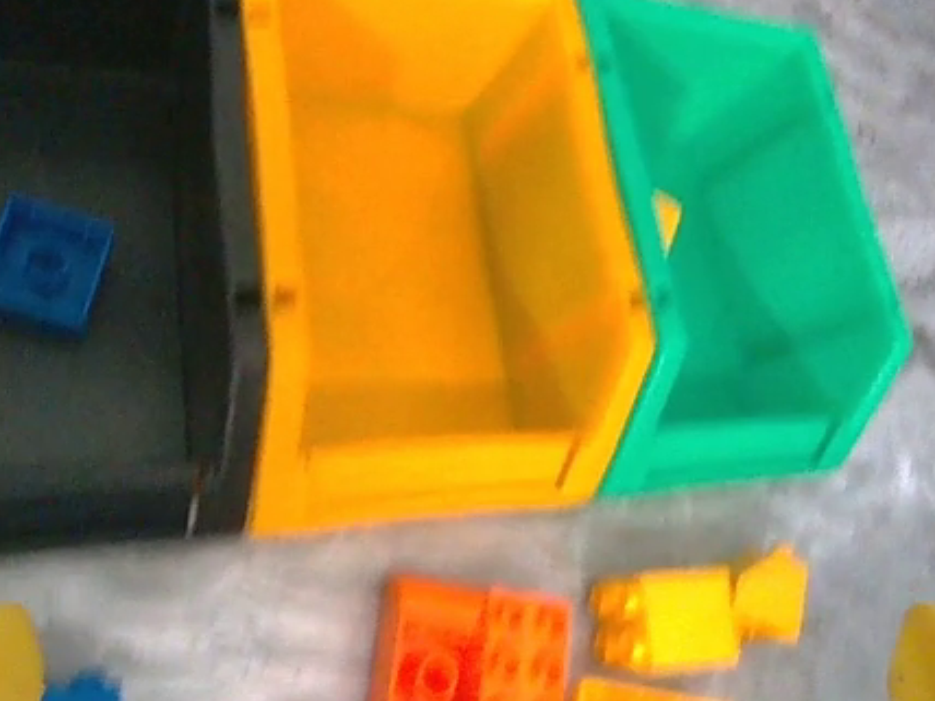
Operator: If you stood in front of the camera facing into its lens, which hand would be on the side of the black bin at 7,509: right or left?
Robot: Right
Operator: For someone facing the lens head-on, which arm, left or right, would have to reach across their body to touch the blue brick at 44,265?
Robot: Left
